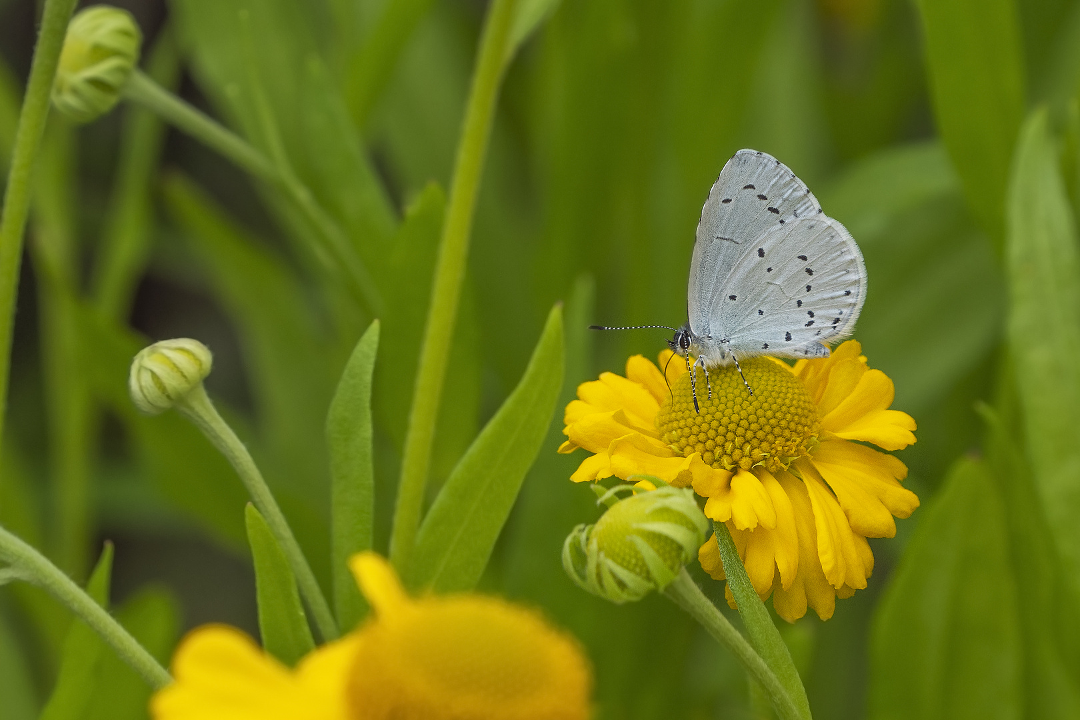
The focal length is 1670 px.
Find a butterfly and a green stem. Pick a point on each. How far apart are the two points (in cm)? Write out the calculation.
Butterfly: at (766, 271), depth ~ 15.2 cm
Green stem: at (261, 501), depth ~ 13.5 cm
Difference across the image ~ 4.7 cm
Depth difference = 15.2 - 13.5 = 1.7 cm
Distance = sqrt(difference across the image**2 + depth difference**2) = sqrt(4.7**2 + 1.7**2) = 5.0 cm
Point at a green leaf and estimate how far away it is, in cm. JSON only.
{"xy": [352, 474], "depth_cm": 14.3}
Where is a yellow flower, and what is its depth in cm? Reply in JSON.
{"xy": [763, 463], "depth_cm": 13.5}
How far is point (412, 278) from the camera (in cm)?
16.5
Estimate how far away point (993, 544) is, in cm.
16.2
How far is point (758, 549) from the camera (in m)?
0.128
